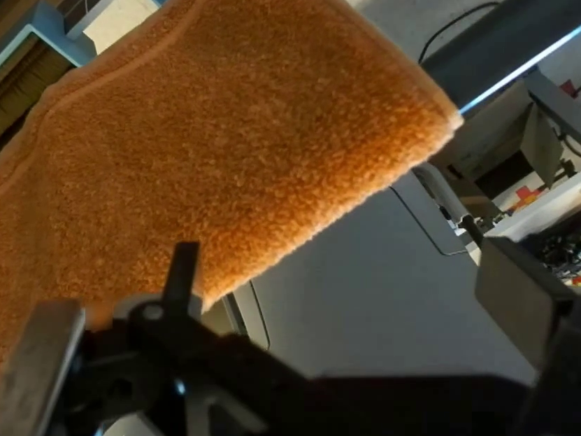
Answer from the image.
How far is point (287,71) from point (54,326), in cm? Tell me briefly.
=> Going straight from point (287,71) to point (54,326) covers 13.5 centimeters.
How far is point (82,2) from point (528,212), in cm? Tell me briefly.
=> Going straight from point (82,2) to point (528,212) covers 108.2 centimeters.
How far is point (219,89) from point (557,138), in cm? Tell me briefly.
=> Going straight from point (219,89) to point (557,138) covers 165.5 centimeters.
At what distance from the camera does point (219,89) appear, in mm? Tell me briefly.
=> From the lens, point (219,89) is about 217 millimeters away.
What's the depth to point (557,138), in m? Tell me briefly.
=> Measured from the camera, point (557,138) is 1.626 meters away.
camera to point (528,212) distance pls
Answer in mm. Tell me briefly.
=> The range from the camera to point (528,212) is 1242 millimeters.
